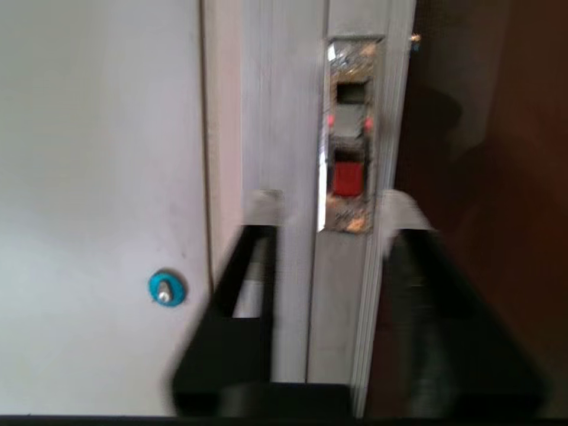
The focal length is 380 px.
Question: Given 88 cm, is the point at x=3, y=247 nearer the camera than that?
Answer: yep

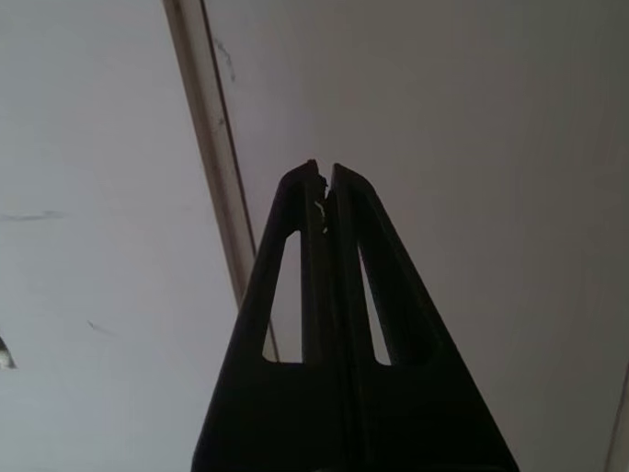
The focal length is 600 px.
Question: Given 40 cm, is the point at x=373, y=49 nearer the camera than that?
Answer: nope

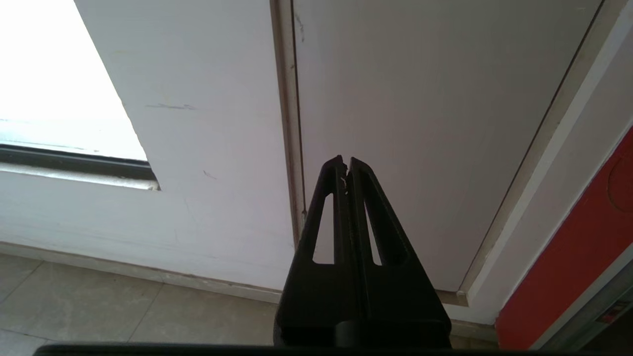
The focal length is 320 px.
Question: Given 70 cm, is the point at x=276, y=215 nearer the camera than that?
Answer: nope

